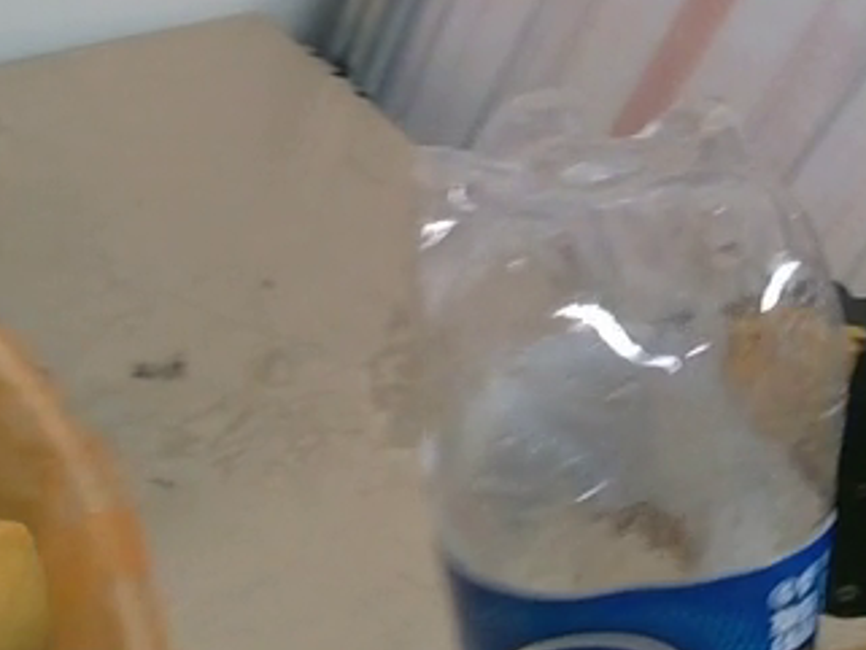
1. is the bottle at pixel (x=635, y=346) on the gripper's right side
Yes.
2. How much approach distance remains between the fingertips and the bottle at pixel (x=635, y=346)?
Estimated 1.3 in.
